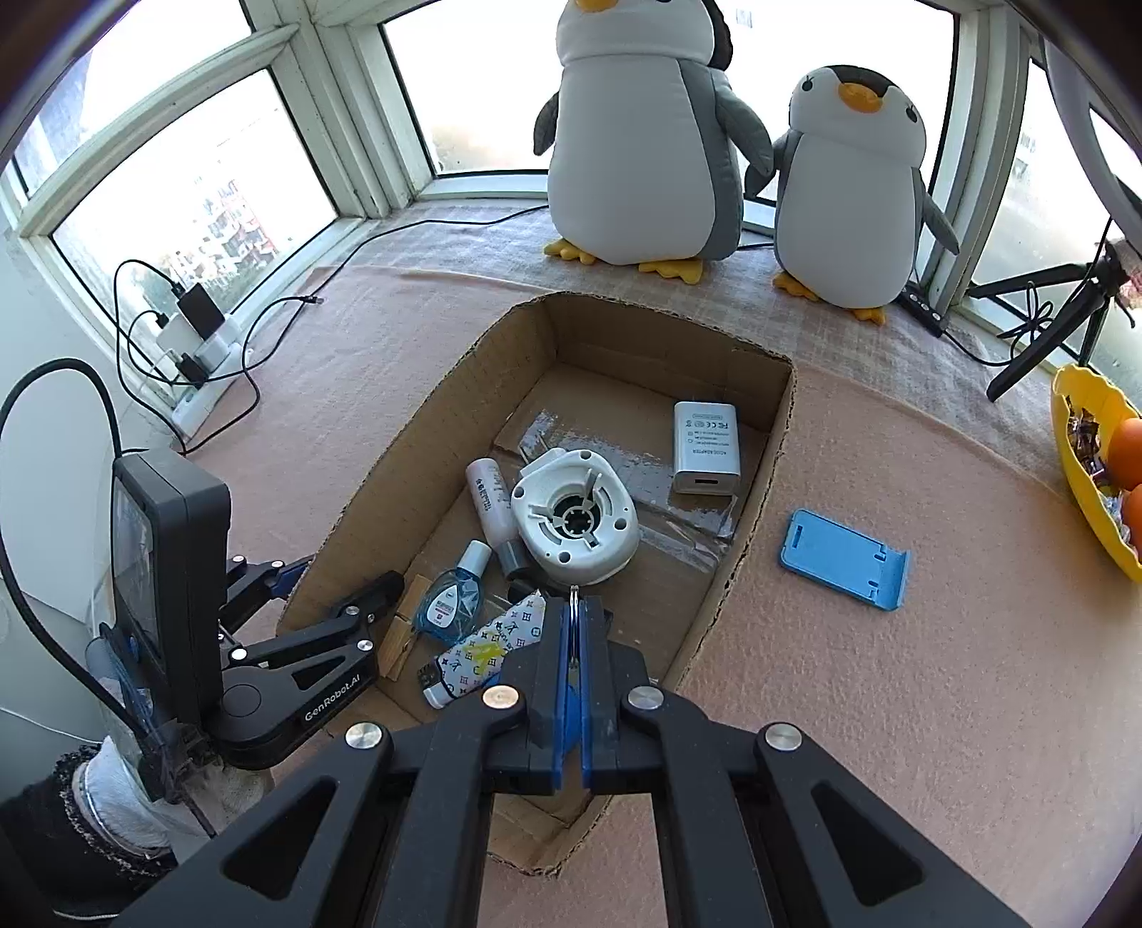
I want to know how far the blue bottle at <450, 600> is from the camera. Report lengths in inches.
Maybe 8.2 in.

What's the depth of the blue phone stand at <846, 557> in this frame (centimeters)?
Somewhere near 20.6 cm.

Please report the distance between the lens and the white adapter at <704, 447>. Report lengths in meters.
That's 0.220 m.

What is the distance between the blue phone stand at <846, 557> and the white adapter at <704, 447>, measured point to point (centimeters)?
Just about 10.2 cm.

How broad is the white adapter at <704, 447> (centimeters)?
Around 3.5 cm, I'd say.

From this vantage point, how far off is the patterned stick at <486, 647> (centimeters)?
Maybe 19.5 cm.

